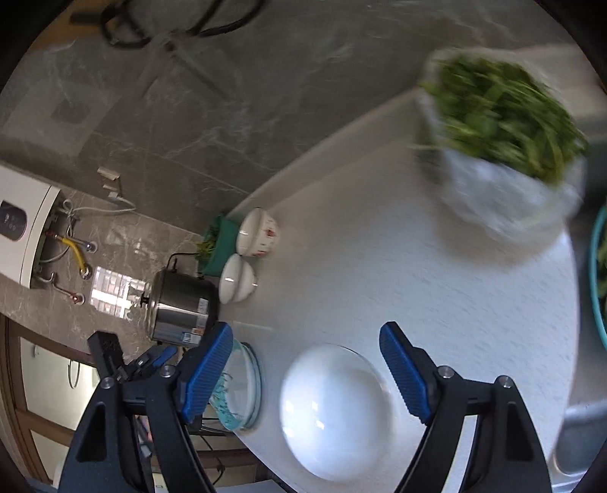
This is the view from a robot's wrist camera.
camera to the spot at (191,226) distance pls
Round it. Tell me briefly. Around 81 centimetres.
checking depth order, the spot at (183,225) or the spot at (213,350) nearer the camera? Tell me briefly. The spot at (213,350), it seems.
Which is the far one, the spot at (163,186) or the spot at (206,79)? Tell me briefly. The spot at (163,186) is further away.
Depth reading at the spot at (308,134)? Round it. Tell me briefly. 37 centimetres from the camera.
